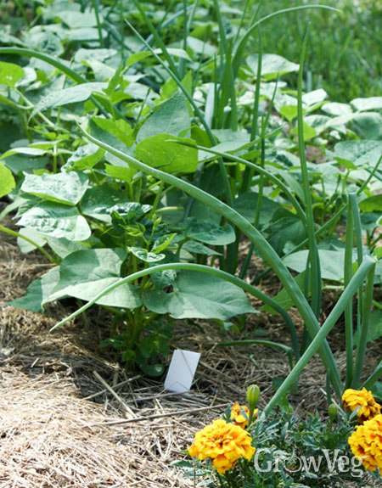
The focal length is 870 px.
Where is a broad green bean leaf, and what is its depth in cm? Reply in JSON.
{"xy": [199, 298], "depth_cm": 90.3}
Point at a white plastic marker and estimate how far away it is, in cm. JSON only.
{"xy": [182, 371], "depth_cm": 94.3}
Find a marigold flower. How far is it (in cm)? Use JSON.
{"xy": [222, 445], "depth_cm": 71.2}
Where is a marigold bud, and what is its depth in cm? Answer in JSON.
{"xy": [252, 401], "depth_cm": 75.7}
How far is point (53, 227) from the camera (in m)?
0.897
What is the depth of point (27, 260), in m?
1.143
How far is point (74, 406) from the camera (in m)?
0.892
